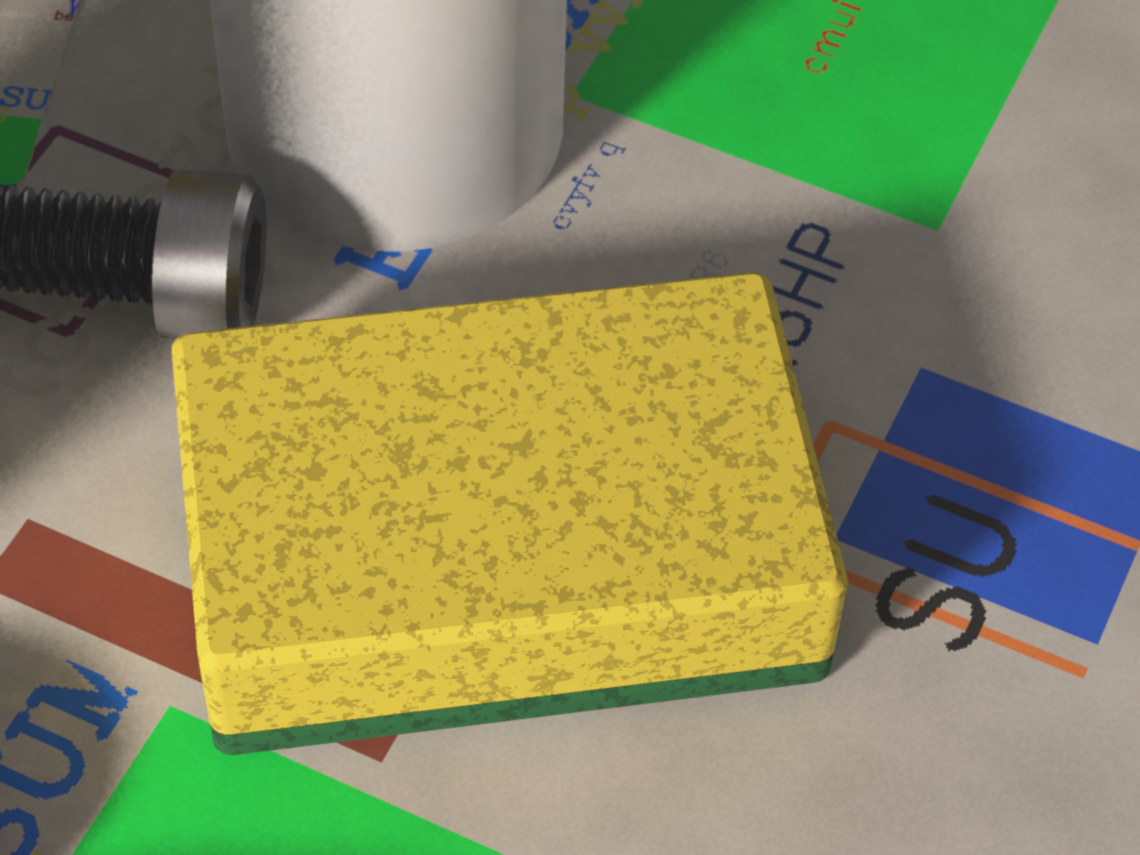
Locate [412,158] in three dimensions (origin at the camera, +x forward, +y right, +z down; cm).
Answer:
(48.3, -2.9, -4.9)

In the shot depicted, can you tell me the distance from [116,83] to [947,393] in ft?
0.579

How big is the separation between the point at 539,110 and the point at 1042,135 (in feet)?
0.341

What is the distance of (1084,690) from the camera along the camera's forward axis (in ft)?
1.478

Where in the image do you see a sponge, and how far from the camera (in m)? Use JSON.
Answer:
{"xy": [501, 512], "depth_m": 0.433}

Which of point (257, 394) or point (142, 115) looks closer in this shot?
point (257, 394)

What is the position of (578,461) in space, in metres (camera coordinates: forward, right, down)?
(0.439, 0.001, 0.006)

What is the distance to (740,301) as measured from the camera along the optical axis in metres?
0.460

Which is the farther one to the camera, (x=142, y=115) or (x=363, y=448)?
(x=142, y=115)

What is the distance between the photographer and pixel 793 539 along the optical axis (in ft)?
1.415

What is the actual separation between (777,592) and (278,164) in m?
0.134

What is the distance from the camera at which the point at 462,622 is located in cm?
42.0

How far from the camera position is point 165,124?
521mm

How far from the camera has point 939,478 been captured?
476mm

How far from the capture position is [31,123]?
0.520m

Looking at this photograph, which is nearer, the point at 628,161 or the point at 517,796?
the point at 517,796

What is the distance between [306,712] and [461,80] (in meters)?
0.118

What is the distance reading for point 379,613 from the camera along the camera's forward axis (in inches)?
16.58
